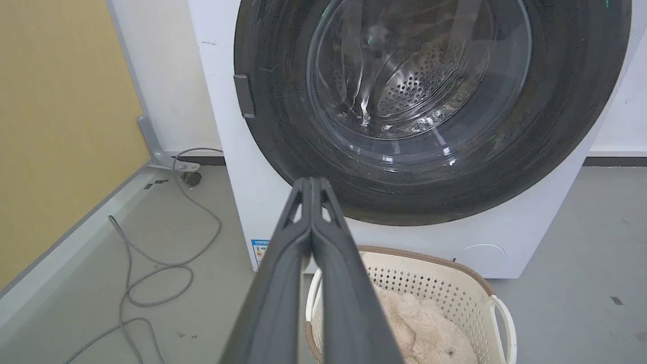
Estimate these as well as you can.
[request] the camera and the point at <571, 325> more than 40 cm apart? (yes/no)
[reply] Yes
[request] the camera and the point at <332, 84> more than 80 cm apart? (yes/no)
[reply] No
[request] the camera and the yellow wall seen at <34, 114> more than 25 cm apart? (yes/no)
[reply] Yes
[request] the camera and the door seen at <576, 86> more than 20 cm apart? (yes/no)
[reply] Yes
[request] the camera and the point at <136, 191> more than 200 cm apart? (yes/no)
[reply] No
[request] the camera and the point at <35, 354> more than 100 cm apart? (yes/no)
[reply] No
